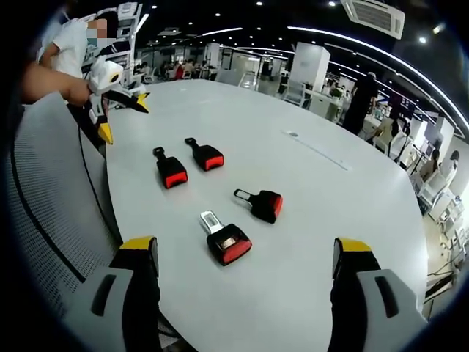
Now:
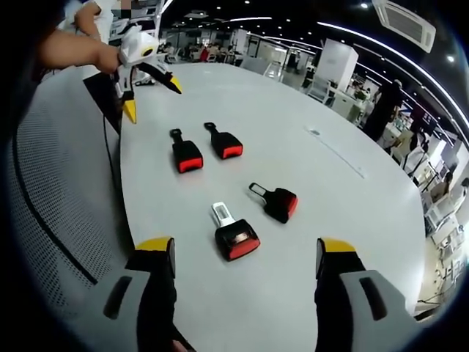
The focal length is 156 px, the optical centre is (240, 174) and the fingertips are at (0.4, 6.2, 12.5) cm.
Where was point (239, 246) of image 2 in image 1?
[231, 249]
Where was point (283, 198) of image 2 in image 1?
[267, 199]
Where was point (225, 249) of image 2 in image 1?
[219, 254]
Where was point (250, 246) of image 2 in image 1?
[242, 248]
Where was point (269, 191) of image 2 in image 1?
[253, 194]
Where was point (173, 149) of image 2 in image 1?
[157, 167]
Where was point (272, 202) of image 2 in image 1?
[257, 204]
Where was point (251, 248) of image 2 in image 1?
[244, 251]
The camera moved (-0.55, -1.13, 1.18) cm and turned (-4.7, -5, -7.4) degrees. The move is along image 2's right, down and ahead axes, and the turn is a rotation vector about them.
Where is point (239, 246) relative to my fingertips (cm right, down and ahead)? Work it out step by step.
Same point in image 1: (231, 249)
Lens distortion: too large to triangulate
Depth ~ 19.2 cm
Right of the camera ~ -0.1 cm
Down from the camera ~ 9.5 cm
From the fingertips = (right, down, depth) - fingertips = (-0.1, 9.5, 19.2) - (0.4, 6.2, 12.5) = (-0.5, 3.3, 6.7) cm
Between the fingers? no
